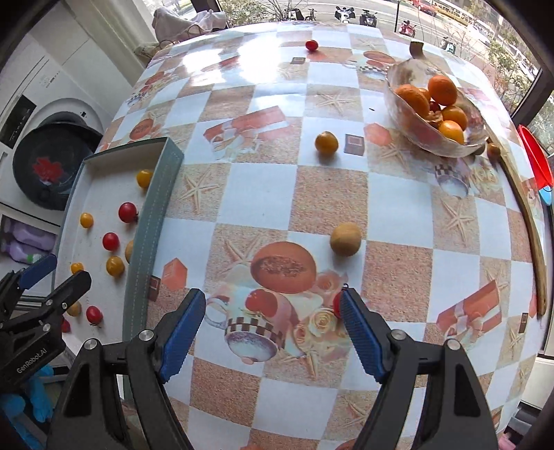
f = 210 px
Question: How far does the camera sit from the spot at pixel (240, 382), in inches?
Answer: Depth: 6.0 in.

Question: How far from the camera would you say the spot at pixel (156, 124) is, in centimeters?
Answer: It's about 25.0 cm away.

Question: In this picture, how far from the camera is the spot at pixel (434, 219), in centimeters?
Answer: Roughly 15.1 cm from the viewpoint.

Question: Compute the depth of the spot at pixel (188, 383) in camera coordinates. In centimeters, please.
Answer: About 15.9 cm.

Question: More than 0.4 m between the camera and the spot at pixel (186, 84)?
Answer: no

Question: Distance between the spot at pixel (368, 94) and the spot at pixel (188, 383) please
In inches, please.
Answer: They're about 14.6 in apart.

